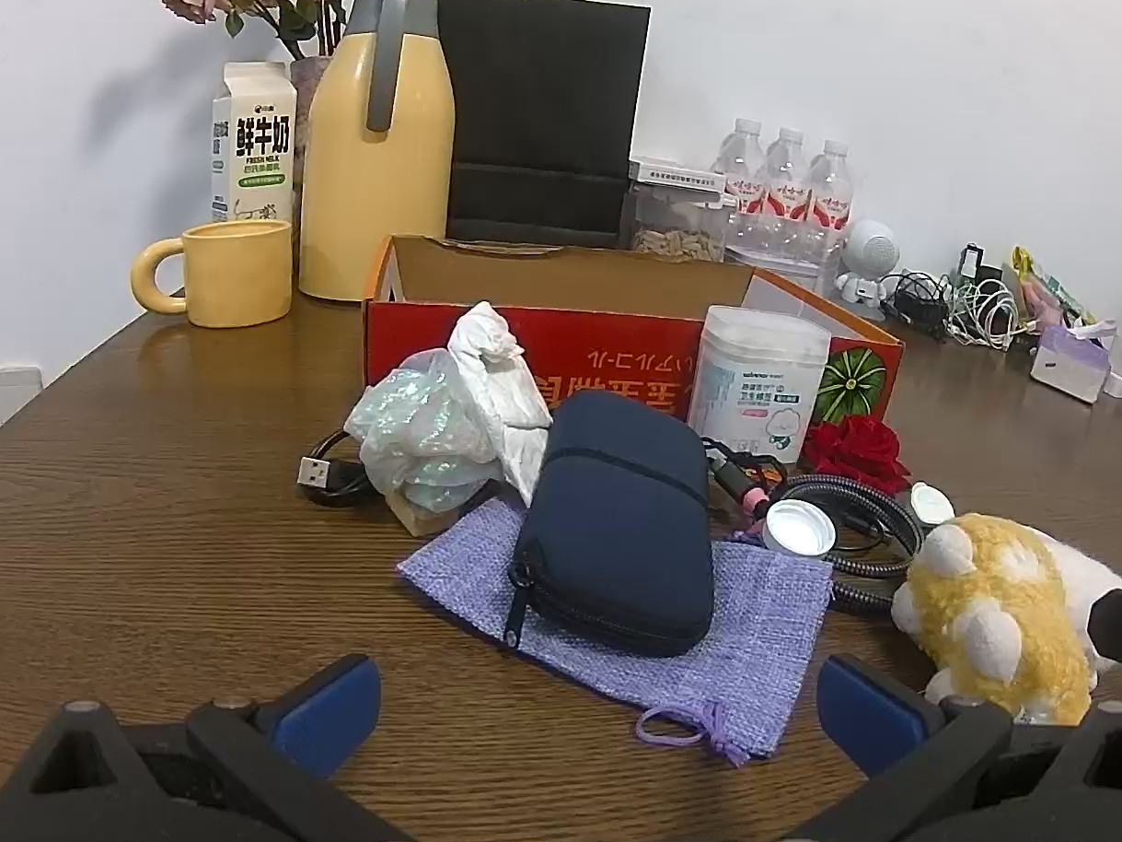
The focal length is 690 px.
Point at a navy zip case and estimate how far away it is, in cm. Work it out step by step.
Position in the image: (618, 523)
Edge pixels: (531, 504), (712, 541)
Size in the image = sqrt((712 - 531)^2 + (541 - 504)^2) = 185 px
True size: about 6.8 cm
Depth = focal length * true size / size in the image = 690 * 6.8 / 185 = 25.4 cm
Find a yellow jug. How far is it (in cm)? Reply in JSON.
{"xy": [376, 141], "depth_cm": 50.4}
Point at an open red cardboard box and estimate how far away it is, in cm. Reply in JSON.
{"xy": [605, 353], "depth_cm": 36.1}
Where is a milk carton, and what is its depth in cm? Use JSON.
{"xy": [255, 141], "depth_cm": 55.1}
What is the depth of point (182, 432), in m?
0.326
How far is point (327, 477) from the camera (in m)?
0.283
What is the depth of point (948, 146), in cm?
82.1
